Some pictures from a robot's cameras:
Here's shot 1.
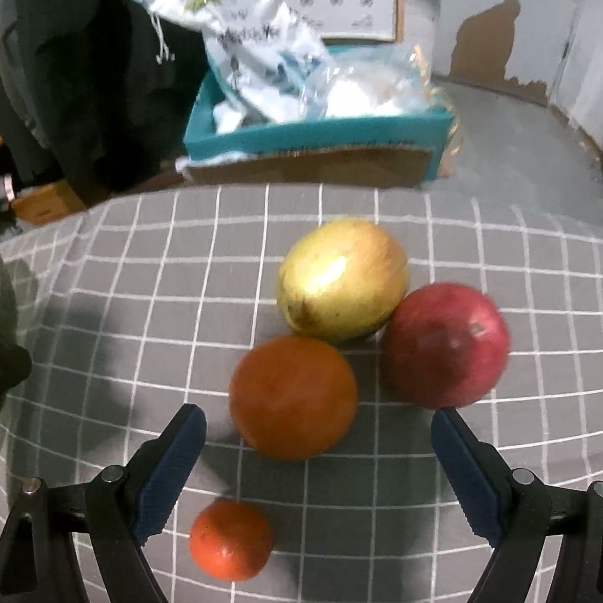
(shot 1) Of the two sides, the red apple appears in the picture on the right.
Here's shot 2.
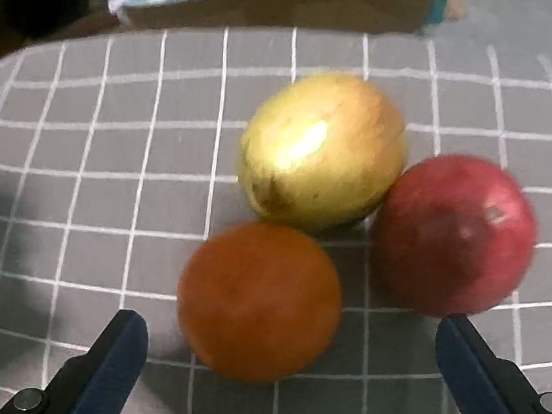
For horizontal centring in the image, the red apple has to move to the left.
